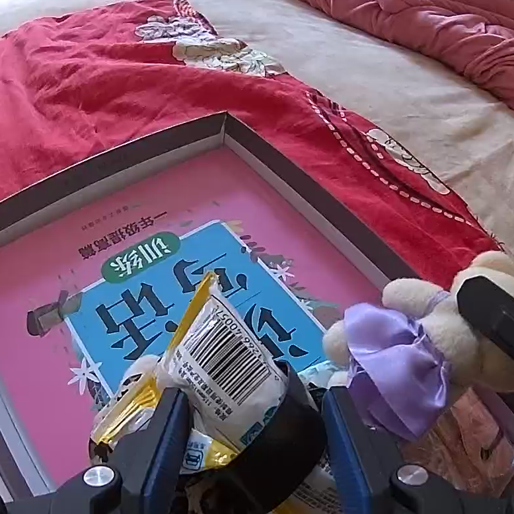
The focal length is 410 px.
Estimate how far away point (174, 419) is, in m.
0.10
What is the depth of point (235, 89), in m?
0.32
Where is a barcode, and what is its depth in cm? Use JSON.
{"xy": [226, 363], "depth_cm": 10.9}
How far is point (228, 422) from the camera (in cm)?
10.4
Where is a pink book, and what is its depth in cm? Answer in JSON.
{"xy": [128, 254], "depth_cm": 23.2}
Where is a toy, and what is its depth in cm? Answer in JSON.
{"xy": [433, 335], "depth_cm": 14.5}
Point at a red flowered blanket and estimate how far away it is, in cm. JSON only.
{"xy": [9, 96], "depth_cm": 31.4}
